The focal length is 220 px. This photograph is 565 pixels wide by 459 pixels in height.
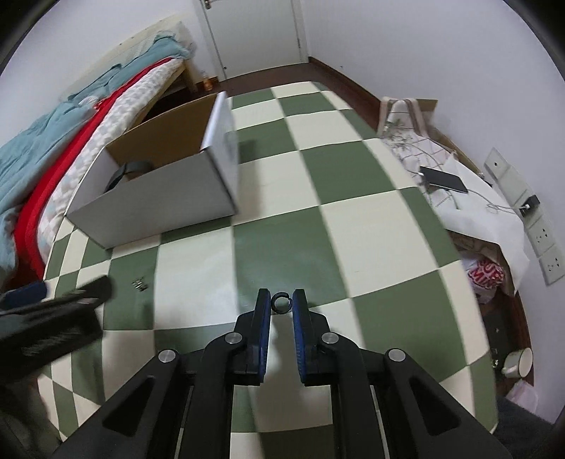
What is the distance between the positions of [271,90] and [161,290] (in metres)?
0.361

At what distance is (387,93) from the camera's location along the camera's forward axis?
845 mm

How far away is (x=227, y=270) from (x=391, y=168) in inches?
6.98

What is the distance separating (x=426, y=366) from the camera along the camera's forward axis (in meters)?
0.100

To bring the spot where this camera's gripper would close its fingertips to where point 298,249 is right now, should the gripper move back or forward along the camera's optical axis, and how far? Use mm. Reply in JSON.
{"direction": "forward", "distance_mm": 29}

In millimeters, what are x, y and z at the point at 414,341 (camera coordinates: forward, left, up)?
(111, -87, -66)

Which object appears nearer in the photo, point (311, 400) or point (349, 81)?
point (311, 400)

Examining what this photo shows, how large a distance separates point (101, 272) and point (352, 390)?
0.841 feet

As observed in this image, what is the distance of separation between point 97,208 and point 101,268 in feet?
0.273

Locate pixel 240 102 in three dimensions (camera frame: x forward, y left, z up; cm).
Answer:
(31.3, 6.9, 23.4)

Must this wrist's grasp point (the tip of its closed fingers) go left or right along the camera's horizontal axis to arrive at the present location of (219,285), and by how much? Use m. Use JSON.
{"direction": "left", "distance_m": 0.046}

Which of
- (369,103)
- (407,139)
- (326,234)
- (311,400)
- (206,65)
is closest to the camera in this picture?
(311,400)

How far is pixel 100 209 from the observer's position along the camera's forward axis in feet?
0.465

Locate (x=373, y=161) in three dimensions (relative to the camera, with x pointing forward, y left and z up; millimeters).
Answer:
(194, -92, 78)

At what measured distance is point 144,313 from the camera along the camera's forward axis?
149 millimetres

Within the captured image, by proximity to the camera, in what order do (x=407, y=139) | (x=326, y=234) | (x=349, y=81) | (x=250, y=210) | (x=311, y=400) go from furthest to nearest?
(x=349, y=81) → (x=407, y=139) → (x=250, y=210) → (x=326, y=234) → (x=311, y=400)

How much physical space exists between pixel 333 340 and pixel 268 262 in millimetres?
94

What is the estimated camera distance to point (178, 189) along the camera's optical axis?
5.81 inches

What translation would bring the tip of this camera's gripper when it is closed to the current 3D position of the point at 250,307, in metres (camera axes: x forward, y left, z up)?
(0.013, 0.022, -0.009)

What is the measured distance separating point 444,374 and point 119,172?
342 millimetres

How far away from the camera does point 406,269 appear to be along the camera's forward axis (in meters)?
0.137

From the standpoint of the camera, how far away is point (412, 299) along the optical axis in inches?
4.94

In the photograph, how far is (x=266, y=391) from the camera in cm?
11.2

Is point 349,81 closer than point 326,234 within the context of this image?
No

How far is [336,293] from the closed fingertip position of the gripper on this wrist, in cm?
3.6

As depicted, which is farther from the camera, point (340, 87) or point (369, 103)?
point (340, 87)

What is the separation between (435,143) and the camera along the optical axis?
1.805 ft
